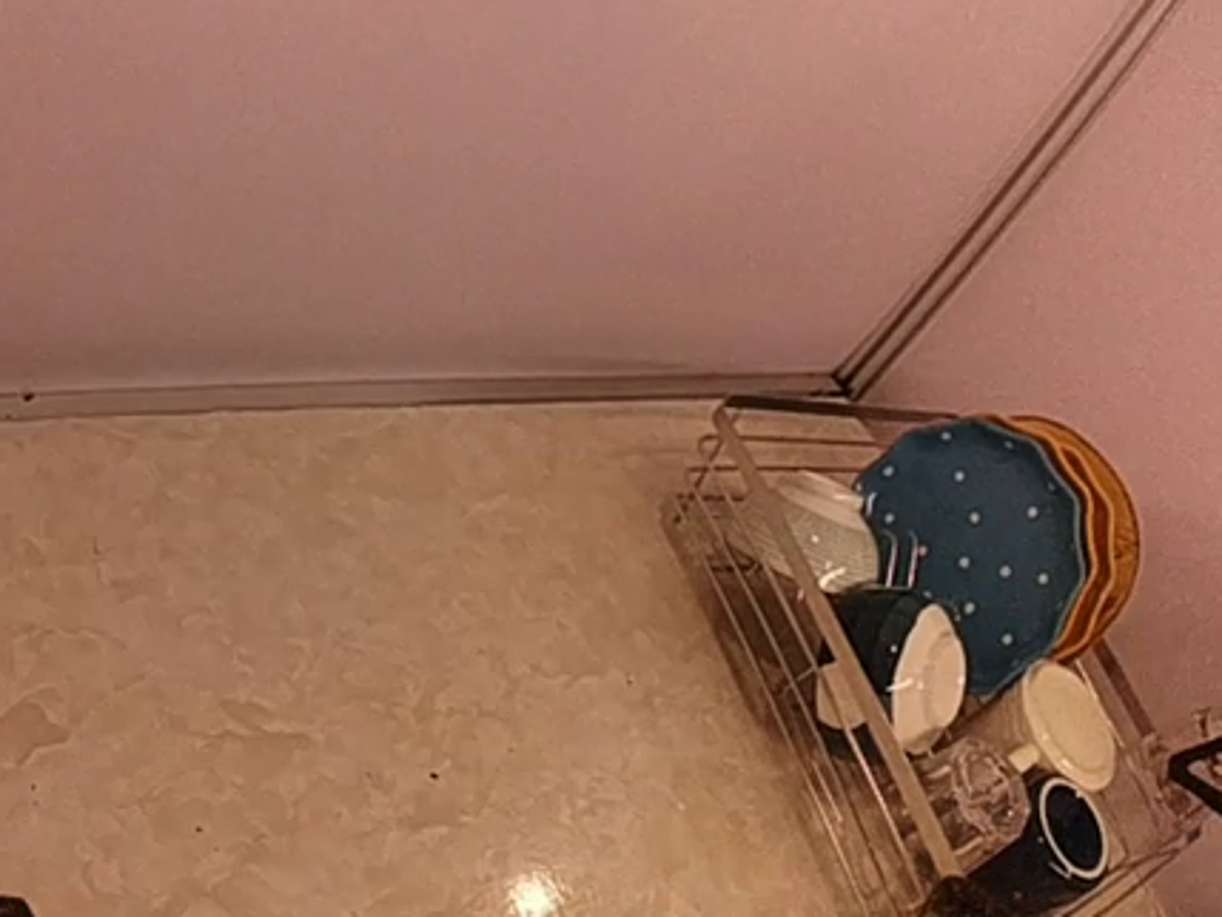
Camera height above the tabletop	448 mm
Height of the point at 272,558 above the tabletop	0 mm
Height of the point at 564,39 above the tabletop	265 mm
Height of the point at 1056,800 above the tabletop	111 mm
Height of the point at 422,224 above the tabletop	125 mm
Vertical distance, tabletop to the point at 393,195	144 mm
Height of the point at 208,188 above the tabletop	139 mm
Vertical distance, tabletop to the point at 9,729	0 mm
